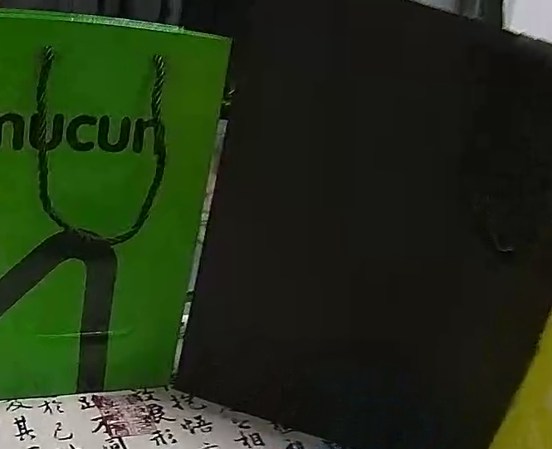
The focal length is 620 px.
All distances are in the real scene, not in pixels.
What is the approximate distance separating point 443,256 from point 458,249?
0.039 ft

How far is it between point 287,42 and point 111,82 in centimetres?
11.6

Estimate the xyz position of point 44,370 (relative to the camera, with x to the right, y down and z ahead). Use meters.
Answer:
(-0.166, 0.103, 0.417)

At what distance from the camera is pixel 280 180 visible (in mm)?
420

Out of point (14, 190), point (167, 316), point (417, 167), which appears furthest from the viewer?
point (167, 316)

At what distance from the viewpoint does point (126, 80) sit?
0.37 metres

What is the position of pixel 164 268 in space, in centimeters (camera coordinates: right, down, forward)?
(-7.9, 3.1, 43.8)

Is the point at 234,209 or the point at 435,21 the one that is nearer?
the point at 435,21

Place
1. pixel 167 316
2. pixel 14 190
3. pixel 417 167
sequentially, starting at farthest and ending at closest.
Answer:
pixel 167 316 → pixel 417 167 → pixel 14 190

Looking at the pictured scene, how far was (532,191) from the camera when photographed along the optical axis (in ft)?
1.27

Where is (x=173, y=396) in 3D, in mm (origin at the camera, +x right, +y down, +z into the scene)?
(-80, 134, 469)

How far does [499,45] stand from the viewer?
0.38 meters

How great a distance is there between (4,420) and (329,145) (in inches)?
11.41

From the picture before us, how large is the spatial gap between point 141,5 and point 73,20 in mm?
2580

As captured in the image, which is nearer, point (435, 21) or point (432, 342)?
point (435, 21)

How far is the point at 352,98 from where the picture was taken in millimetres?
402

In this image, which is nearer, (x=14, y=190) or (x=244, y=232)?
(x=14, y=190)

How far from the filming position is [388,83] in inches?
15.59

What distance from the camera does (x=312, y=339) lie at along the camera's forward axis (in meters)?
0.45

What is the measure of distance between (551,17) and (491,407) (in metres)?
2.43

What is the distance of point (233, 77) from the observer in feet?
1.34

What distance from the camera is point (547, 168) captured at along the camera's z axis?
0.38 metres

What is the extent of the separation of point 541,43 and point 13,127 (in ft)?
1.11
